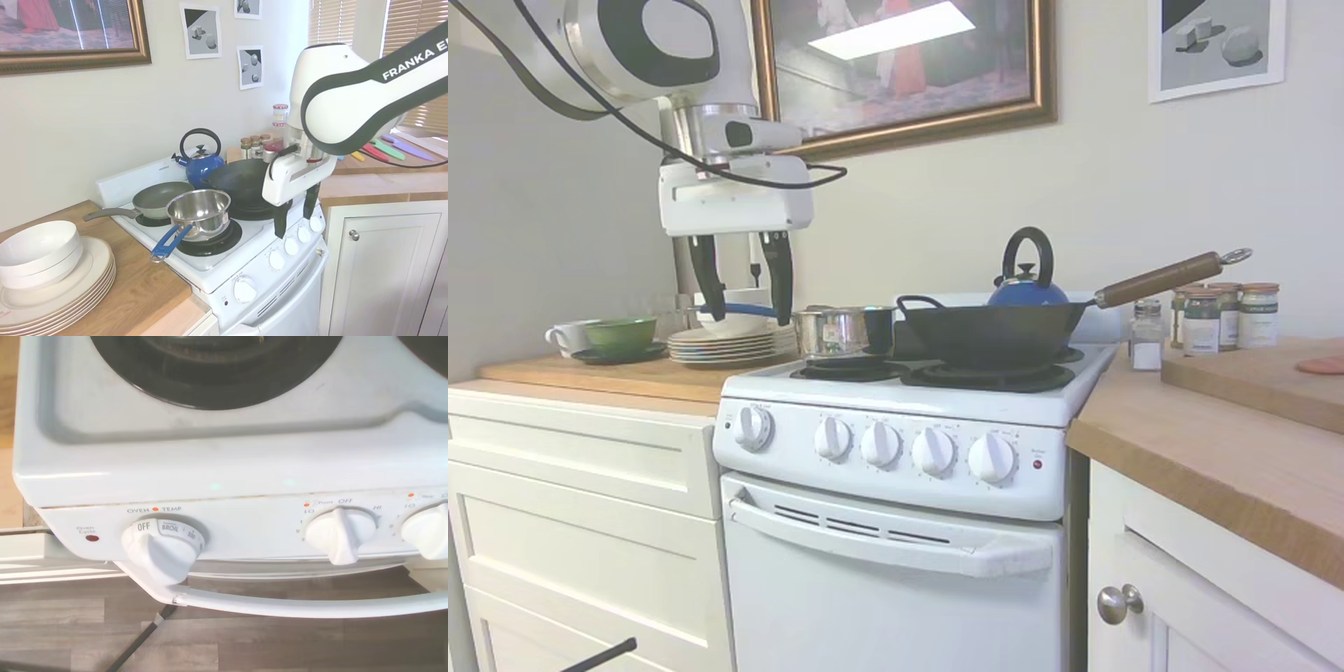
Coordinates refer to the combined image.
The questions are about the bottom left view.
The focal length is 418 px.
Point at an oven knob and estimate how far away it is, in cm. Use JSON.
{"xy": [163, 545], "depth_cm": 29.7}
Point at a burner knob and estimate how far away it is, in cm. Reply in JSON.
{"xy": [341, 534], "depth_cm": 28.6}
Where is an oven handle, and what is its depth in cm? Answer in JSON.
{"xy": [314, 606], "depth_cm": 39.1}
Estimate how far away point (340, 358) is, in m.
0.279
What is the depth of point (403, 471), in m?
0.267
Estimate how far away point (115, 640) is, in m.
1.162
